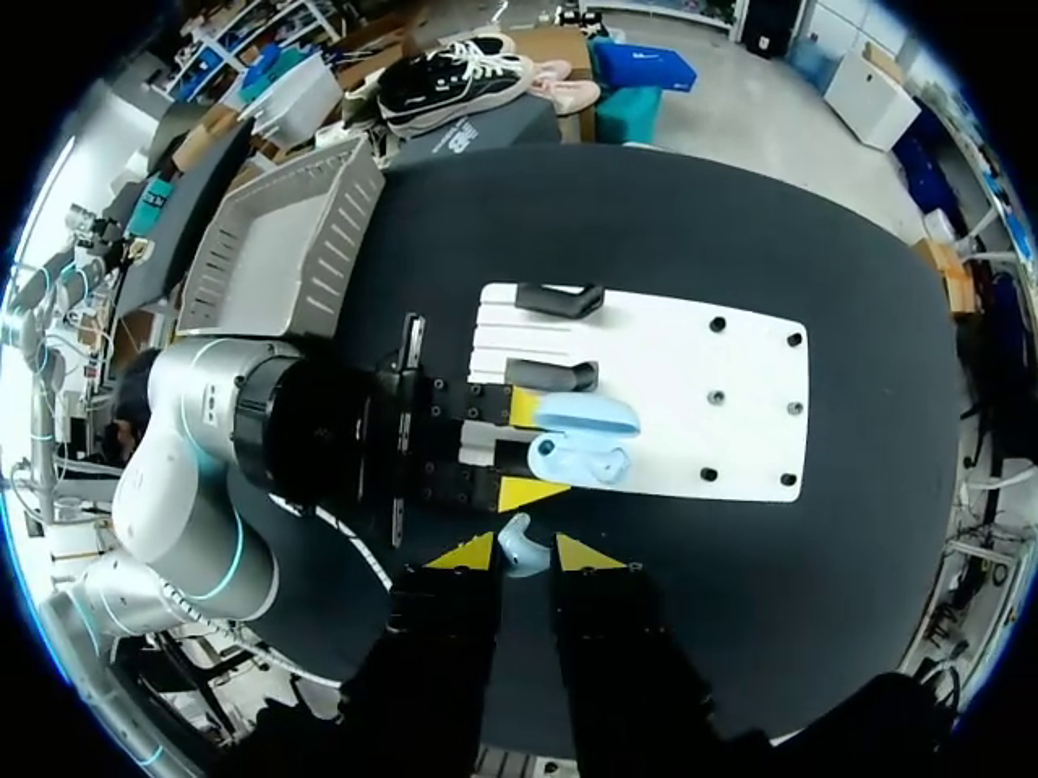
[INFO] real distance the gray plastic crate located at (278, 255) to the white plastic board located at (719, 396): 22.1 inches
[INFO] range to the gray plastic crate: 14.2 inches
